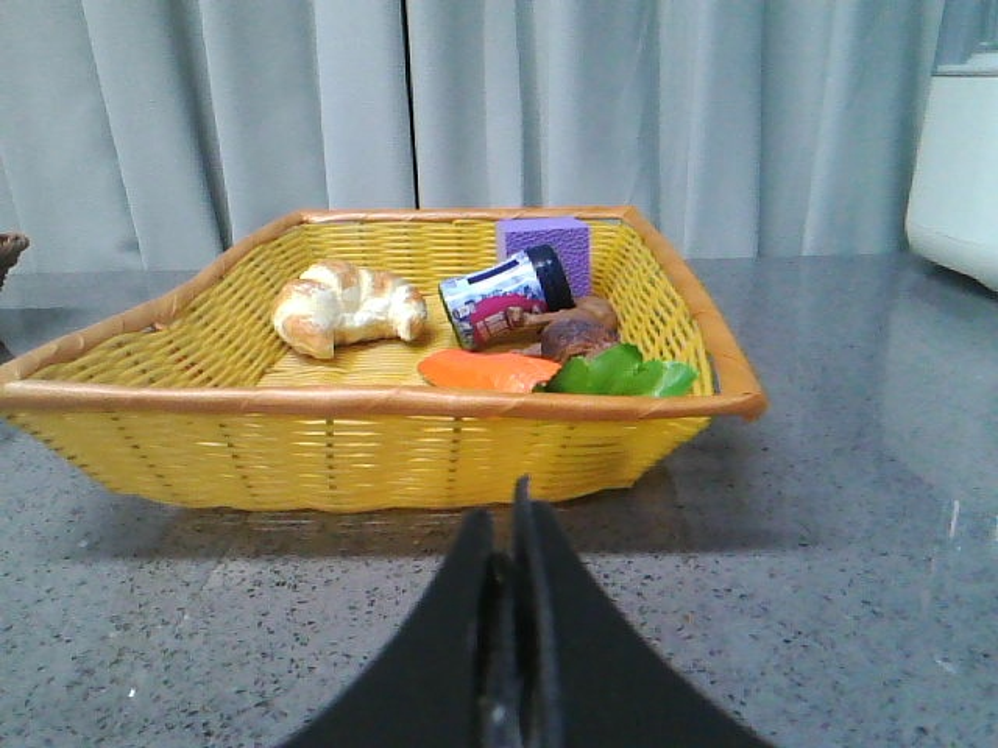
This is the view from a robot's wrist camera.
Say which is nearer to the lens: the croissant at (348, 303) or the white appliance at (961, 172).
Going with the croissant.
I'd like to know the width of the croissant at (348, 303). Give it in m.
Probably around 0.054 m.
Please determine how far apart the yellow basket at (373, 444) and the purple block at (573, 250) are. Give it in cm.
It's about 28.9 cm.
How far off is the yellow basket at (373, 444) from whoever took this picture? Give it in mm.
About 275 mm from the camera.
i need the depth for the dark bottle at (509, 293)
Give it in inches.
Roughly 18.7 in.
